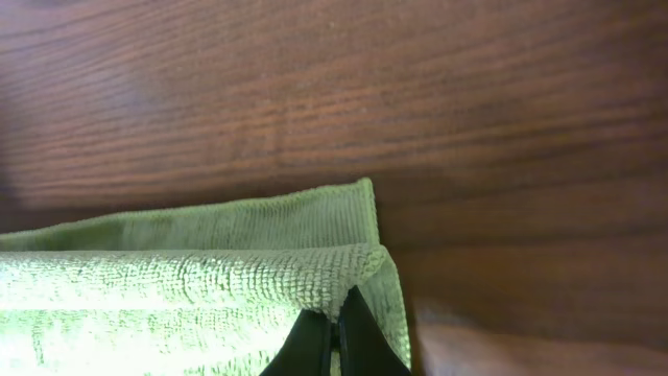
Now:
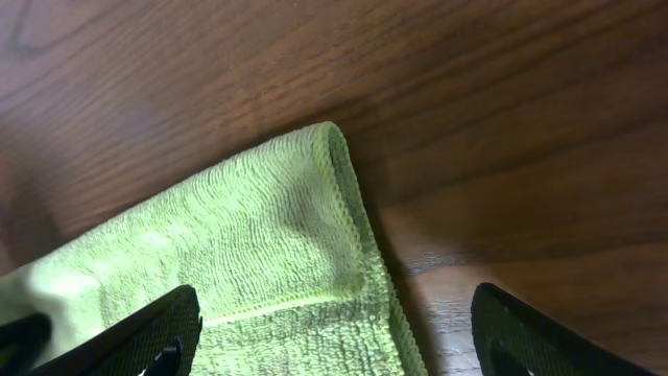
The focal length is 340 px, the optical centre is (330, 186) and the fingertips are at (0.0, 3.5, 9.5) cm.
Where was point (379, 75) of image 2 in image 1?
[411, 124]
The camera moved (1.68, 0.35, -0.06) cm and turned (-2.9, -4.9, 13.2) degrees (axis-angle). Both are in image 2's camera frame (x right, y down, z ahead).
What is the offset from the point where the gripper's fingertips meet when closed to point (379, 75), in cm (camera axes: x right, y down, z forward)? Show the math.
In image 1: (411, 124)
Lens distortion: small
Without the rotation = (411, 124) rotated by (2.9, 4.9, -13.2) degrees = (424, 84)
Parallax in x = 424 - 379 = 45 px
Pixels from centre = 424 - 330 = 94 px
Depth = (focal length × move right - pixels from centre × move ahead) / parallax = (340 × 1.68 - 94 × (-0.06)) / 45 = (571.2 - (-5.64)) / 45 = 576.84 / 45 = 12.8 cm
Right of the camera = (x - centre x) × depth / focal length = (379 - 330) × 12.8 / 340 = 1.8 cm
Down from the camera = (y - centre y) × depth / focal length = (75 - 186) × 12.8 / 340 = -4.2 cm
From the fingertips = (right, down, depth) - fingertips = (1.8, -4.2, 12.8) - (0.0, 3.5, 9.5) = (1.8, -7.7, 3.3) cm
Would the fingertips close on that exact spot? no
